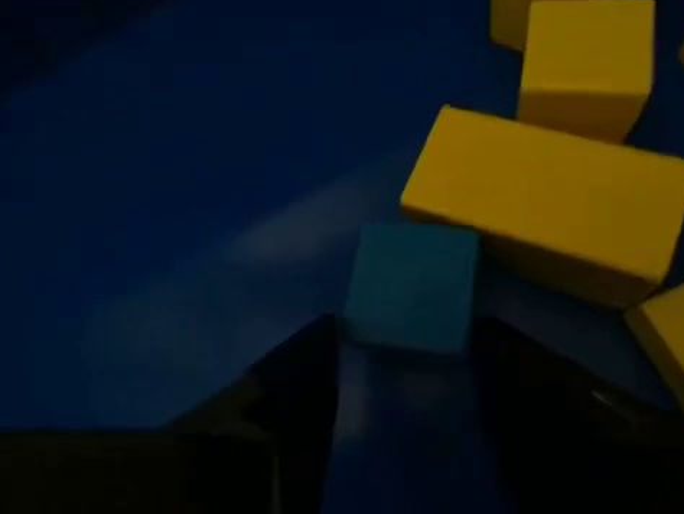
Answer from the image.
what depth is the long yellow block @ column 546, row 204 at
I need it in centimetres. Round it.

10 cm.

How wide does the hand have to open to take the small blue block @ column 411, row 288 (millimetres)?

28 mm.

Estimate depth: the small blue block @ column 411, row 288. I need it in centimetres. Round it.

10 cm.

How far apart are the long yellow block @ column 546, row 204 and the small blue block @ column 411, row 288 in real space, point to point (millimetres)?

33 mm.

